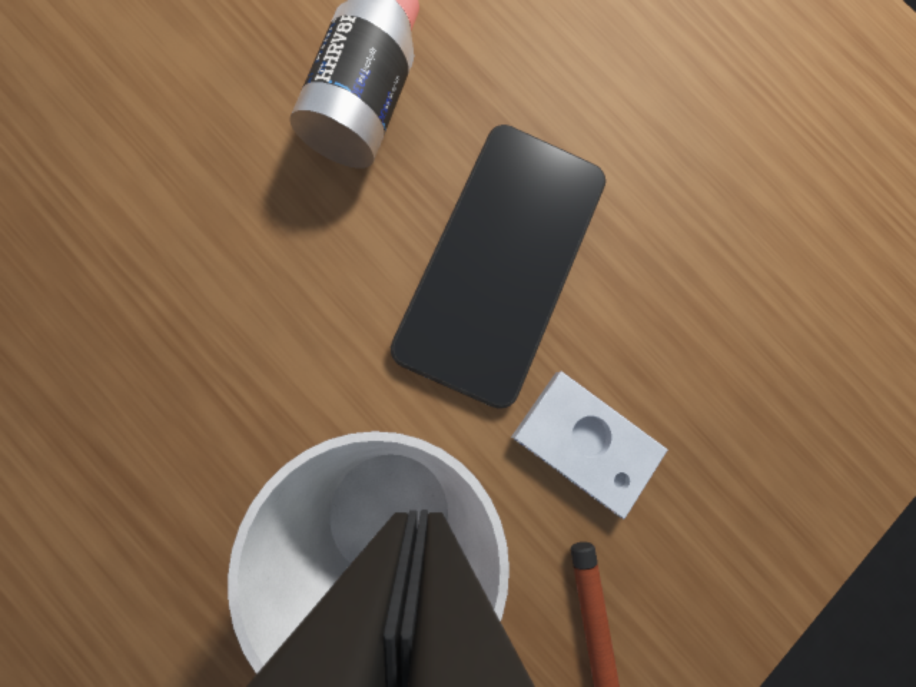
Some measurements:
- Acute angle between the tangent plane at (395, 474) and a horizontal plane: 0°
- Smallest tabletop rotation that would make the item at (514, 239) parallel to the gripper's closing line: 66°
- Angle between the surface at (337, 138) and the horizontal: 90°
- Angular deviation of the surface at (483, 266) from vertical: 90°
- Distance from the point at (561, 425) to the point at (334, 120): 18.2 centimeters
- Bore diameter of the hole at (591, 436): 2.1 centimeters
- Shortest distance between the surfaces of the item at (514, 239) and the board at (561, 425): 1.0 centimeters
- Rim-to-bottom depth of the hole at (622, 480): 0.5 centimeters
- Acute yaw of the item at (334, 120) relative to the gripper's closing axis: 71°
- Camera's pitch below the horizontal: 82°
